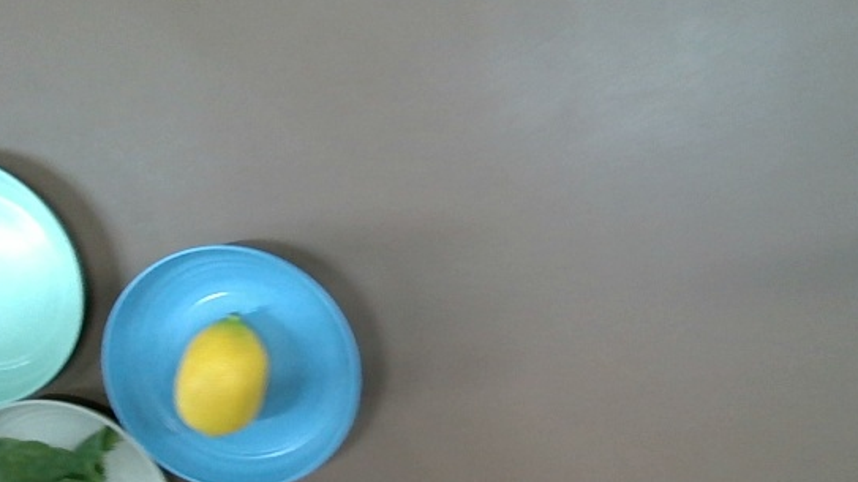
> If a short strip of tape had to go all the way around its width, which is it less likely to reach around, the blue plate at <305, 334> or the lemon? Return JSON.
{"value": "the blue plate"}
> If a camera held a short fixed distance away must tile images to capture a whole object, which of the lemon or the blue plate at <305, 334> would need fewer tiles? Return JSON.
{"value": "the lemon"}
